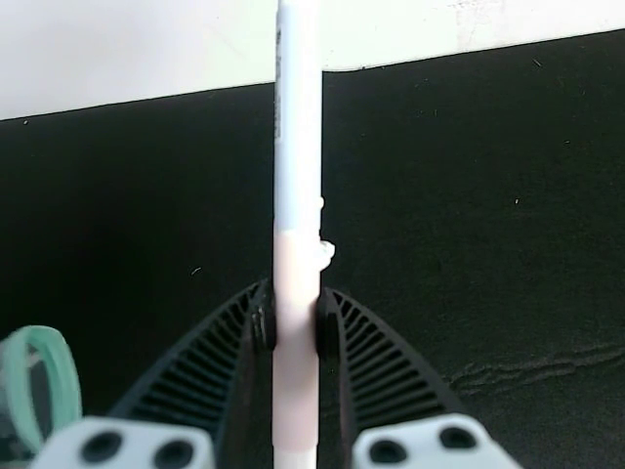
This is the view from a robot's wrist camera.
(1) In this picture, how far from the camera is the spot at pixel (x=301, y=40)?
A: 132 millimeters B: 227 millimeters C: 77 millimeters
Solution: A
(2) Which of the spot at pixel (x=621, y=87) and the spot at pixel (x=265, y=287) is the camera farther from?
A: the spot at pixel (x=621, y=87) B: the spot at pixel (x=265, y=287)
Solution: A
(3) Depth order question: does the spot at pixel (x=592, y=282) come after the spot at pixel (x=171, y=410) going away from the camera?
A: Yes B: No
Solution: A
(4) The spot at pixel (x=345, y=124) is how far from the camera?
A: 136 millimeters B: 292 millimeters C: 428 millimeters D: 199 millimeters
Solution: C
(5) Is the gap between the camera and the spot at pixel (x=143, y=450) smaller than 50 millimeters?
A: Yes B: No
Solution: B
